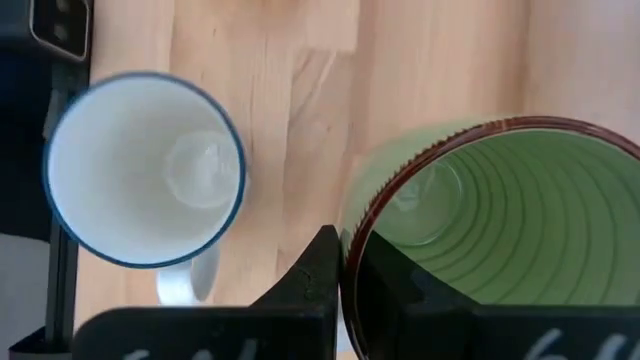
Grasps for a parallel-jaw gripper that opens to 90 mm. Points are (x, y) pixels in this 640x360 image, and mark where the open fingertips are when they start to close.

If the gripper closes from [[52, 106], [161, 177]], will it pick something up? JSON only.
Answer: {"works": true}

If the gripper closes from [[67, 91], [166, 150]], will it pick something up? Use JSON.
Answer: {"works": true}

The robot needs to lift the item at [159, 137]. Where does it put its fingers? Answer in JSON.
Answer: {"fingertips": [[139, 294], [172, 183]]}

